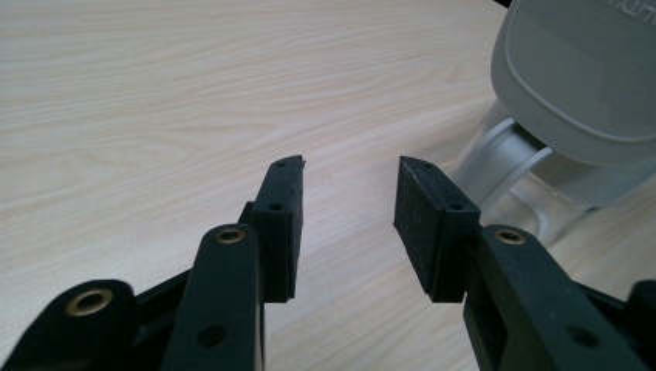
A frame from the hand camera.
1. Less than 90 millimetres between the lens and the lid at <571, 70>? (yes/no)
No
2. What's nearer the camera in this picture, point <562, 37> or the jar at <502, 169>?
Point <562, 37>
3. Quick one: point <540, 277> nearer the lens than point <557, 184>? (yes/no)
Yes
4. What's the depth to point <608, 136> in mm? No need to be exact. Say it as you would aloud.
One hundred twenty-two millimetres
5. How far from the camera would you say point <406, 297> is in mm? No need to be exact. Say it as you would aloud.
One hundred eighty-two millimetres
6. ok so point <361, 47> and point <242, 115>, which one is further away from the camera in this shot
Point <361, 47>
